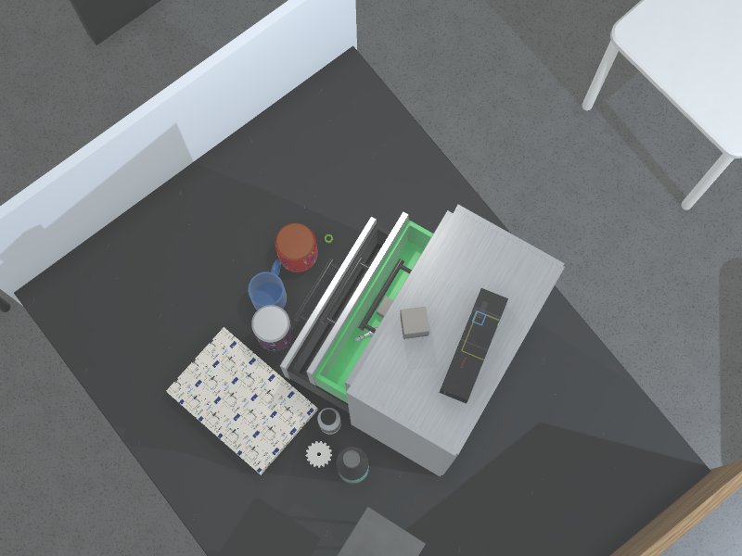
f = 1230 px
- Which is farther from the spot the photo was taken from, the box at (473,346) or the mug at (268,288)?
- The mug lies farther out.
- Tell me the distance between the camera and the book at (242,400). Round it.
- That's 2.4 m.
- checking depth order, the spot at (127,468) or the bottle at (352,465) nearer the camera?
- The bottle at (352,465), it seems.
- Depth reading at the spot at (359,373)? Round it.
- Roughly 2.0 m from the viewpoint.
